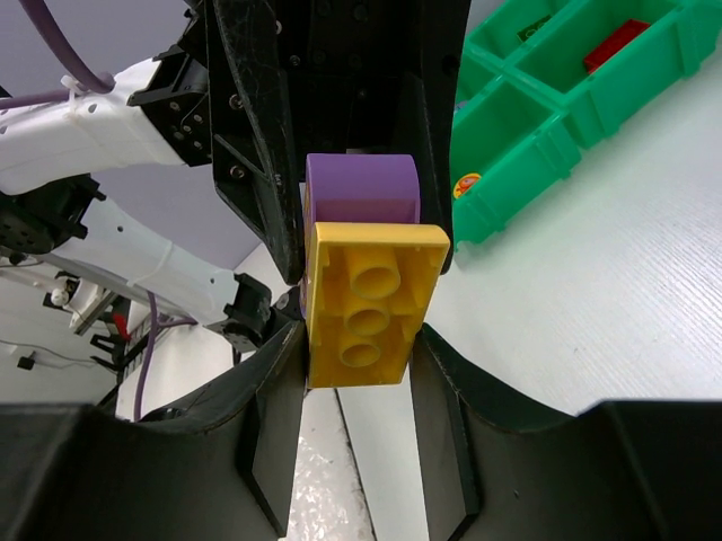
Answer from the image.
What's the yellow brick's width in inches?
1.3
